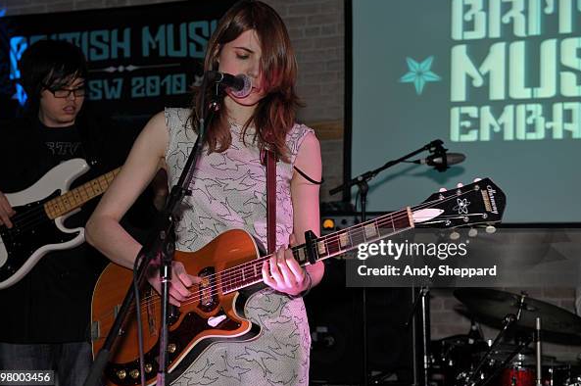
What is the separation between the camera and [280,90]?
2.50m

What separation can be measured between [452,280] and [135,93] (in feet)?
10.3

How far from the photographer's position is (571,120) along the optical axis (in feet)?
18.5

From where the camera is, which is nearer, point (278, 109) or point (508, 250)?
point (278, 109)

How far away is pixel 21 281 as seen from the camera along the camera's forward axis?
3.63 metres

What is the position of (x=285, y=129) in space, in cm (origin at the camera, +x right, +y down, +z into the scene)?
(-1, -18, 250)

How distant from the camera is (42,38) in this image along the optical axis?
277 inches

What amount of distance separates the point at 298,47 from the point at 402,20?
0.86m

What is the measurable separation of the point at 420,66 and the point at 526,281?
1746 mm

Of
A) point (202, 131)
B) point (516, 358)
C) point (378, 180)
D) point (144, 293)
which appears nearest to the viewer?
point (202, 131)

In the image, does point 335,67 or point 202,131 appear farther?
point 335,67

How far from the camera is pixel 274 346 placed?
2.32 meters

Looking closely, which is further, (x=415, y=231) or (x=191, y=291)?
(x=415, y=231)

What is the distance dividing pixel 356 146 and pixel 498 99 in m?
1.05

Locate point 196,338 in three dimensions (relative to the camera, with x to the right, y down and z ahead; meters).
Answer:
(-0.26, 0.40, 2.41)

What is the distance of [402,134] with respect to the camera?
6096 mm

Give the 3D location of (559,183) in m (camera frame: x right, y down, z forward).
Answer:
(1.76, -0.06, 5.71)

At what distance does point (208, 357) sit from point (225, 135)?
618 millimetres

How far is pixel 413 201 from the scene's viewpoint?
5.98 m

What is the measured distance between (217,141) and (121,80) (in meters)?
4.62

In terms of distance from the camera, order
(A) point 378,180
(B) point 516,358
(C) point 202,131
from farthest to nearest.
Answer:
(A) point 378,180 → (B) point 516,358 → (C) point 202,131

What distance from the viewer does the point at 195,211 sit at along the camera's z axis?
2.44 m

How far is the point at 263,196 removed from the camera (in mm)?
2424
